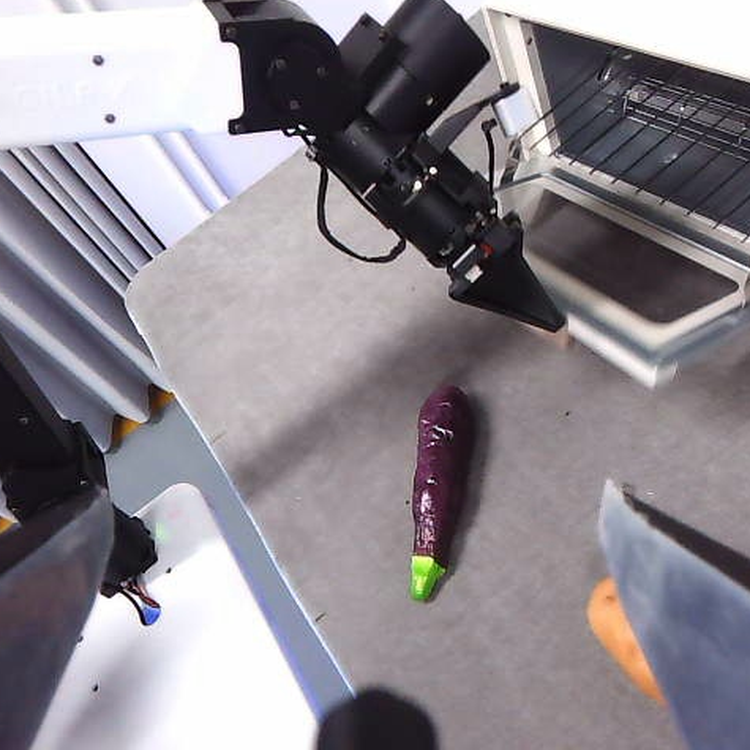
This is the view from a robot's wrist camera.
**What's the overall length of the eggplant? No need to be exact.**
16 cm.

**From this photo, how wide is the eggplant? No need to be exact.**
4 cm.

**Nearer to camera: the eggplant, or the oven?**
The eggplant.

